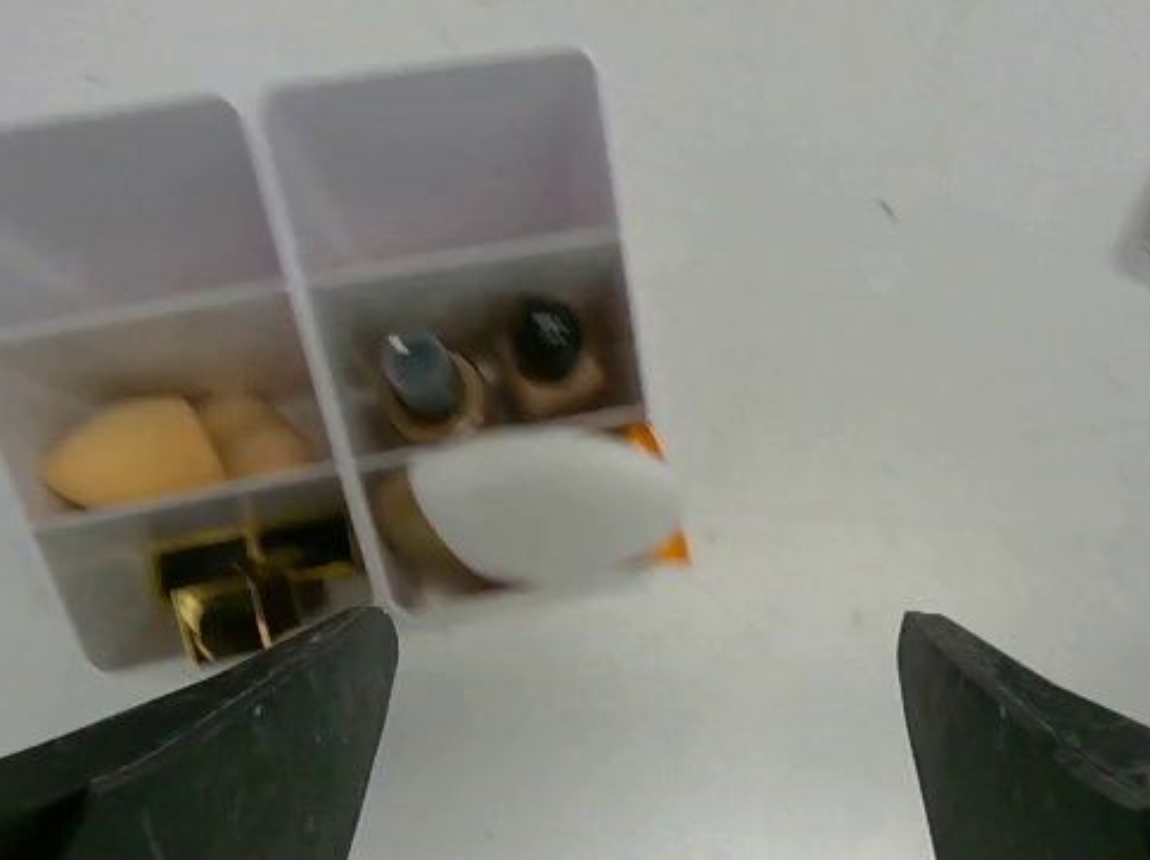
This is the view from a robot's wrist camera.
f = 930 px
Measured horizontally, which is nearer the right border of the photo: the beige egg-shaped sponge near (148, 448) or the smooth egg-shaped sponge near (532, 505)? the smooth egg-shaped sponge
From the camera's view, which side of the beige egg-shaped sponge near (148, 448) faces away from the smooth egg-shaped sponge near (532, 505), right or left, so a sideways reach there won't hit the smooth egg-shaped sponge near (532, 505)? left
